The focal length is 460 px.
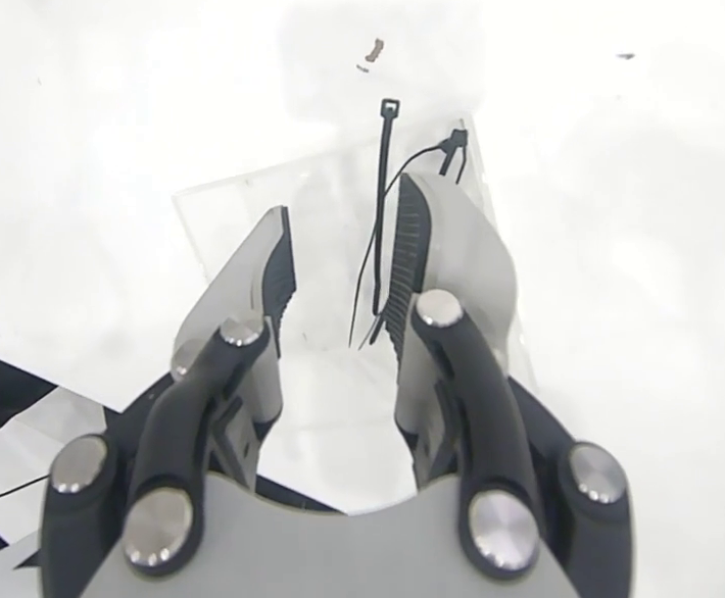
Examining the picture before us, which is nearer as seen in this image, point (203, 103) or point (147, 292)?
point (203, 103)

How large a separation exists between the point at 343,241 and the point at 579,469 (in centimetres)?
11.8

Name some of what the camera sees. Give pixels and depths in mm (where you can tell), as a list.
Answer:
- black plastic zip tie (381, 158)
- small brown scrap (374, 52): 140 mm
- clear plastic tray (229, 212)

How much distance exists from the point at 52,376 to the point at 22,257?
69mm

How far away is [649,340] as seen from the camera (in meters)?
0.175

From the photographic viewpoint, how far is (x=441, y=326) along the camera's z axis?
89mm

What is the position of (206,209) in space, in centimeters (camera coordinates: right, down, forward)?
(-6.4, -3.8, 18.0)

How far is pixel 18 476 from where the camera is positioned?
152.9cm

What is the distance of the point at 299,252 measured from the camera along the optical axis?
18.2 cm

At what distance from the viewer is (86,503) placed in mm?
71

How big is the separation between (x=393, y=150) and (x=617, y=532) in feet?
0.395

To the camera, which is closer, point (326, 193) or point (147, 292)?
point (326, 193)

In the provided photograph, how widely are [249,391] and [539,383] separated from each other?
5.45 inches

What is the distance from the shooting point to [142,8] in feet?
0.472

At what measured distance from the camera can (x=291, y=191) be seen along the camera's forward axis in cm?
17.0

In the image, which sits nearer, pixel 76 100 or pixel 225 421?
pixel 225 421

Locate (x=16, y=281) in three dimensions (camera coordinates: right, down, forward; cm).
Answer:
(-17.2, -1.0, 21.8)

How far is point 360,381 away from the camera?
0.207 meters
